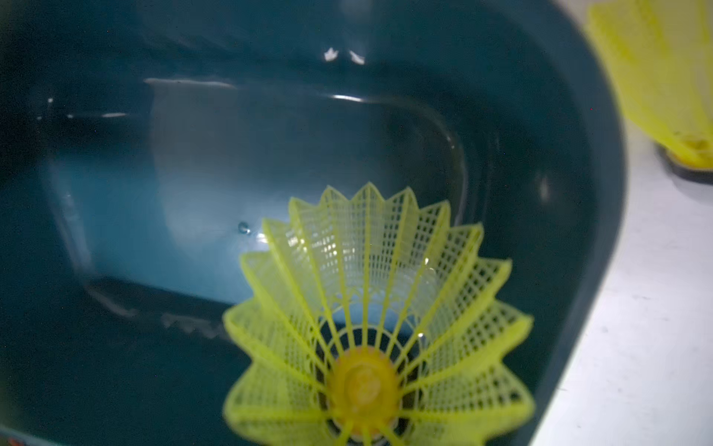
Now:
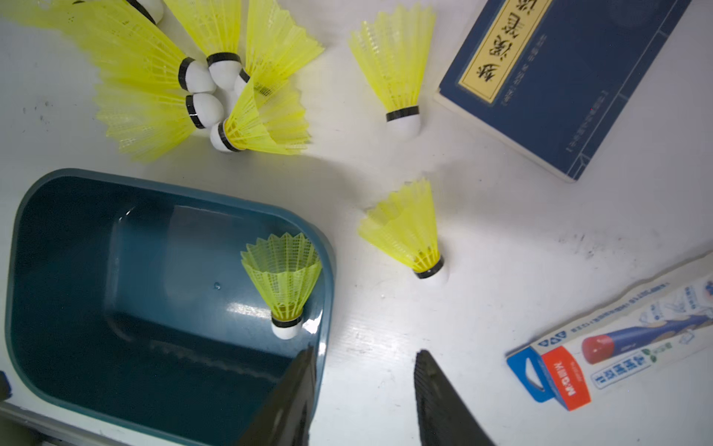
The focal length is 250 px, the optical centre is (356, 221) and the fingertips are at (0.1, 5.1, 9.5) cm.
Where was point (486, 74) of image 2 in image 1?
out of view
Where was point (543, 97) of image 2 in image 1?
out of view
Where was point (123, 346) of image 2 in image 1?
[122, 326]
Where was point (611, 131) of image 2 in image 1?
out of view
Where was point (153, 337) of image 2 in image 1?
[165, 310]
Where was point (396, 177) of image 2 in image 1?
out of view
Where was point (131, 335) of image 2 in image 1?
[130, 309]
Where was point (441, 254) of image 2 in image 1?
out of view
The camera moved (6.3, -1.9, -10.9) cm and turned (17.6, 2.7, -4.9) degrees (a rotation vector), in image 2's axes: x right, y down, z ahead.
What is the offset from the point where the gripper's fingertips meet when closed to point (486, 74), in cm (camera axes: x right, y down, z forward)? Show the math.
In image 1: out of view, so can't triangulate
Estimated depth ≈ 19.7 cm
Right of the camera ≈ 10.2 cm
Down from the camera ≈ -10.8 cm
Offset = (right, down, depth) - fingertips = (10.2, -10.8, 19.7) - (0.1, 5.1, 9.5) = (10.1, -15.9, 10.2) cm
Would the fingertips close on that exact spot? no
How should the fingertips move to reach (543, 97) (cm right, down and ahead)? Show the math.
In image 1: out of view, so can't triangulate
Estimated depth ≈ 19.4 cm
Right of the camera ≈ 14.5 cm
Down from the camera ≈ -9.0 cm
Offset = (right, down, depth) - fingertips = (14.5, -9.0, 19.4) - (0.1, 5.1, 9.5) = (14.4, -14.1, 9.9) cm
Would the fingertips close on that exact spot? no
